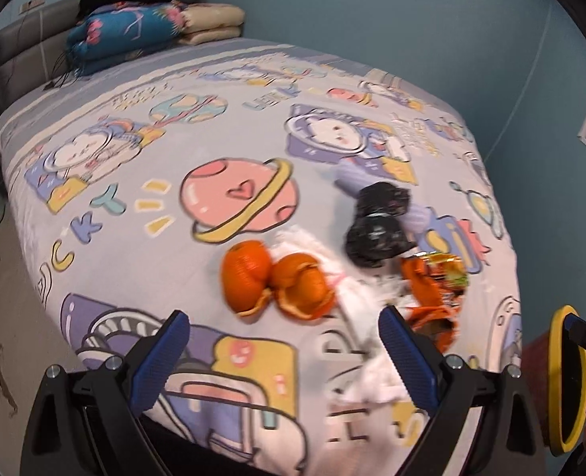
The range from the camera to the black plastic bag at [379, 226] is 24.6 cm.
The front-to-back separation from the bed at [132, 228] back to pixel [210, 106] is 23.2 cm.
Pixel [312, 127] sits 46.3 cm from the camera.
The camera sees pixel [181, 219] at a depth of 25.8 cm.
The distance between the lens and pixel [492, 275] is 29.7 cm.
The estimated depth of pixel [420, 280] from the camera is 23.1 cm.
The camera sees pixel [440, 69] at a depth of 108.0 cm.
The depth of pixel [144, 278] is 20.3 cm.
